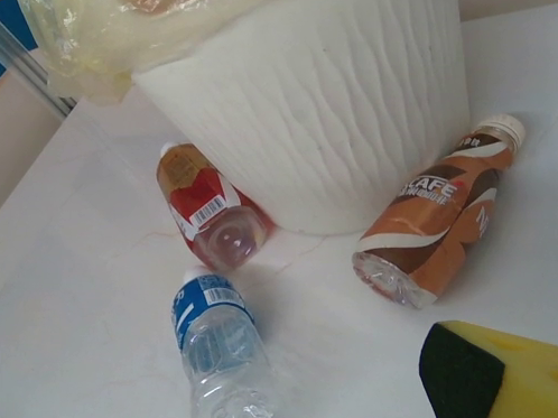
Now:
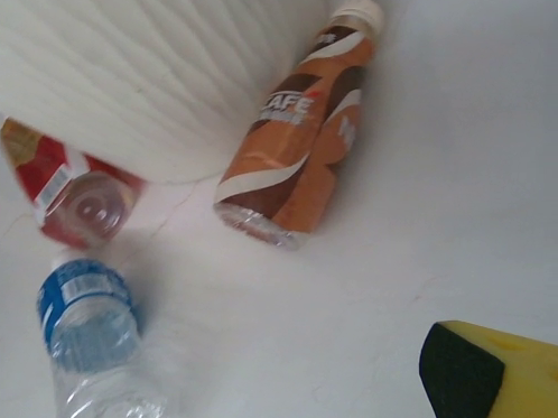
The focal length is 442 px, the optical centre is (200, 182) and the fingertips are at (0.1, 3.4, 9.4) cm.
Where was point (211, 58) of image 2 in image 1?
[380, 137]
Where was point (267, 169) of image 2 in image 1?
[410, 234]
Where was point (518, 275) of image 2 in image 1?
out of view
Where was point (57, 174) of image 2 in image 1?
[213, 201]
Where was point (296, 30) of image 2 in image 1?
[447, 130]
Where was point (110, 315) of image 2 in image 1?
[242, 324]
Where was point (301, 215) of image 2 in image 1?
[433, 278]
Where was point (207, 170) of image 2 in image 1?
[339, 229]
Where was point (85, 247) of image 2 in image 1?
[214, 268]
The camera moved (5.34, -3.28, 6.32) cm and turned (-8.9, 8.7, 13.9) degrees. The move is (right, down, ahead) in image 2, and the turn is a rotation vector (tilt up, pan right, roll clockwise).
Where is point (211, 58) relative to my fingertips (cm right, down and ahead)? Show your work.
In image 1: (380, 137)
Lens distortion: small
Without the rotation = (380, 137) rotated by (8.9, -8.7, -13.9) degrees = (287, 36)
Parallax in x = 287 - 211 = 76 px
Pixels from centre = 287 - 200 = 87 px
Depth = (focal length * move right - pixels from centre * move ahead) / parallax = (442 * 5.34 - 87 * 6.32) / 76 = (2360.28 - 549.84) / 76 = 1810.44 / 76 = 23.8 cm
Right of the camera = (x - centre x) * depth / focal length = (211 - 200) * 23.8 / 442 = 0.6 cm
Down from the camera = (y - centre y) * depth / focal length = (58 - 182) * 23.8 / 442 = -6.7 cm
From the fingertips = (right, down, depth) - fingertips = (0.6, -6.7, 23.8) - (0.1, 3.4, 9.4) = (0.5, -10.1, 14.4) cm
Between the fingers? no
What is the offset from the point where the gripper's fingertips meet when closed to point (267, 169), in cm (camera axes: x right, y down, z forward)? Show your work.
In image 1: (410, 234)
Lens distortion: small
Without the rotation = (410, 234) rotated by (8.9, -8.7, -13.9) degrees = (331, 123)
Parallax in x = 331 - 267 = 64 px
Pixels from centre = 331 - 200 = 131 px
Depth = (focal length * move right - pixels from centre * move ahead) / parallax = (442 * 5.34 - 131 * 6.32) / 64 = (2360.28 - 827.92) / 64 = 1532.36 / 64 = 23.9 cm
Right of the camera = (x - centre x) * depth / focal length = (267 - 200) * 23.9 / 442 = 3.6 cm
Down from the camera = (y - centre y) * depth / focal length = (169 - 182) * 23.9 / 442 = -0.7 cm
From the fingertips = (right, down, depth) - fingertips = (3.6, -0.7, 23.9) - (0.1, 3.4, 9.4) = (3.5, -4.1, 14.5) cm
Between the fingers? no
